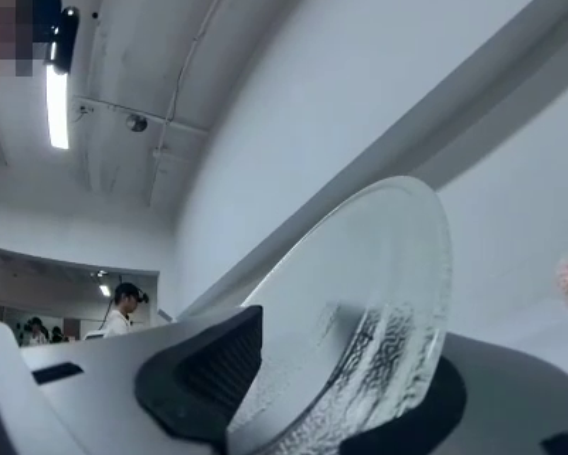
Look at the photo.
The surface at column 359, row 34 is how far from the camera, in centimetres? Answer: 57 cm
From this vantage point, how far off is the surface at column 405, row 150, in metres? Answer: 0.57 m
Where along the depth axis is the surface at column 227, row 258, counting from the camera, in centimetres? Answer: 124 cm
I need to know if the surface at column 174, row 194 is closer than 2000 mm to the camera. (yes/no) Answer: No
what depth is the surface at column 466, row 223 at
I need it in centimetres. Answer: 44 cm
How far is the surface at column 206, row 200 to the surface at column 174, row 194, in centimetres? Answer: 147 cm
